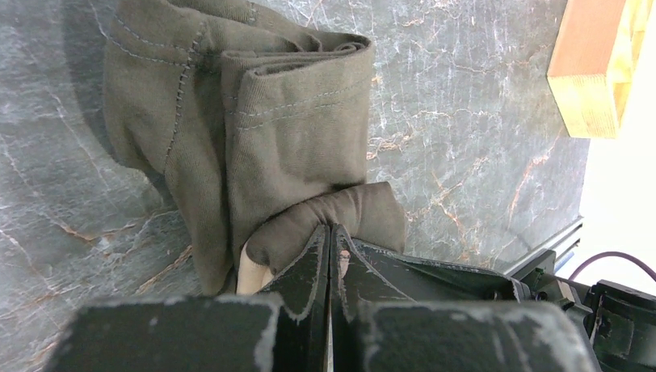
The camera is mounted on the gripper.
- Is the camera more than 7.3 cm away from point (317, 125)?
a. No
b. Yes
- b.
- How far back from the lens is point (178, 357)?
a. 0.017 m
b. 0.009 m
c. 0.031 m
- c.
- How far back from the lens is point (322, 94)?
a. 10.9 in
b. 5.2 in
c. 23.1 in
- b.
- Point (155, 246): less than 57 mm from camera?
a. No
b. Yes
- a.
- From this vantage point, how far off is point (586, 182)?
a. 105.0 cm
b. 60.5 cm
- b.
